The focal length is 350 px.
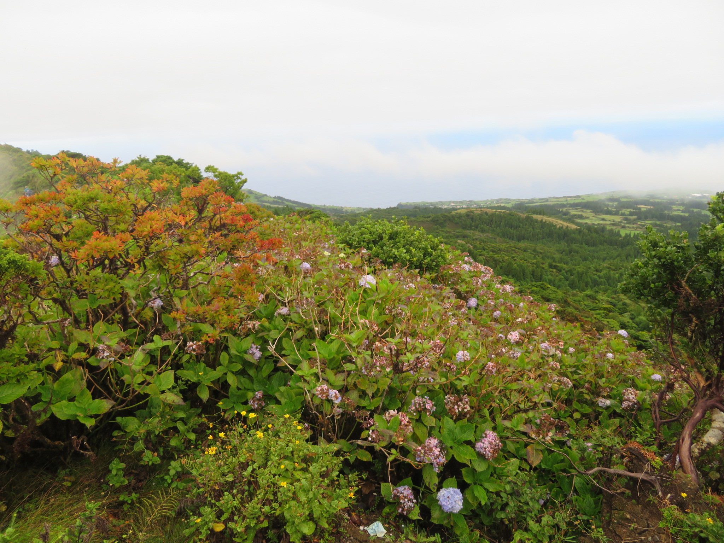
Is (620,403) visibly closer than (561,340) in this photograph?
Yes

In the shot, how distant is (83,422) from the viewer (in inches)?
89.0

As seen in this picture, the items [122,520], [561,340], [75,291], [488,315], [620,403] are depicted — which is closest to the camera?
[122,520]

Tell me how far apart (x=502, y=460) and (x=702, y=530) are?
3.77 ft

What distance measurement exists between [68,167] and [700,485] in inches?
251

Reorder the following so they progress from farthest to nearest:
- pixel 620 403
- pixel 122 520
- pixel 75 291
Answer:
1. pixel 620 403
2. pixel 75 291
3. pixel 122 520

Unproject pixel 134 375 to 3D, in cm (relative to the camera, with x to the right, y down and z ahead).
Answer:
(-166, 76, 255)

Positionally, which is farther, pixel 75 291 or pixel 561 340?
pixel 561 340

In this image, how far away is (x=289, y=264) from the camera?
442 centimetres

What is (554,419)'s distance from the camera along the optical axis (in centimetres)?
281

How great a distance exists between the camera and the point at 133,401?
286 cm

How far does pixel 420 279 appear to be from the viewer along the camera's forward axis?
5207 millimetres

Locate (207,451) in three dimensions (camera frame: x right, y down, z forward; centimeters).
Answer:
(-105, 123, 237)

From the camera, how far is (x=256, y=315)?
356 centimetres

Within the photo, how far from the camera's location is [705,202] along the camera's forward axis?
11.1ft

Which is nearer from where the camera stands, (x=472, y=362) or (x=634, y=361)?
(x=472, y=362)

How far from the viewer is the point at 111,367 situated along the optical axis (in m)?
2.70

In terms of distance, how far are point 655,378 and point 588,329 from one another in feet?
6.66

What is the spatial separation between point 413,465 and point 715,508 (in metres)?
2.07

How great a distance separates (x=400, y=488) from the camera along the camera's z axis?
2.35 m

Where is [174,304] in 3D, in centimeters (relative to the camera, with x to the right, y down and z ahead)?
(-169, 29, 313)

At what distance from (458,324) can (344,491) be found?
100 inches

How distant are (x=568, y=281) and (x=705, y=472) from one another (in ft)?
75.7
